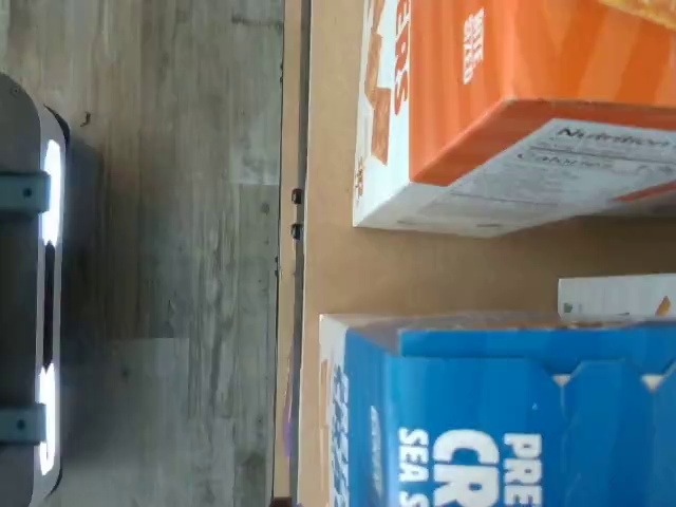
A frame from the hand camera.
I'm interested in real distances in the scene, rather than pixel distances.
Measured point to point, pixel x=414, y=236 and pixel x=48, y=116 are 55.5 cm apart.
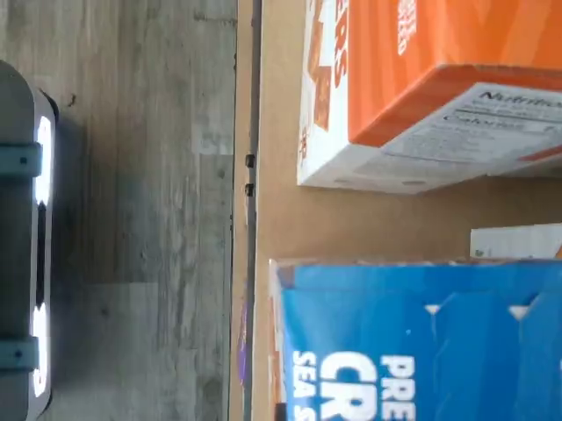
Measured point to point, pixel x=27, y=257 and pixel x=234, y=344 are 41.1 cm apart.
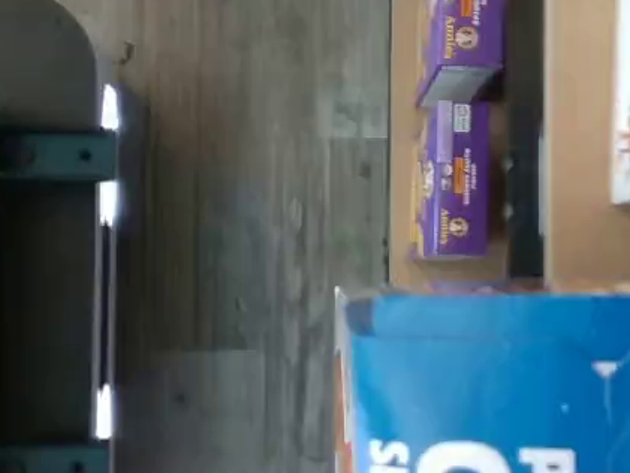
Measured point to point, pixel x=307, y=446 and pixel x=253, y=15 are 50.2 cm apart.
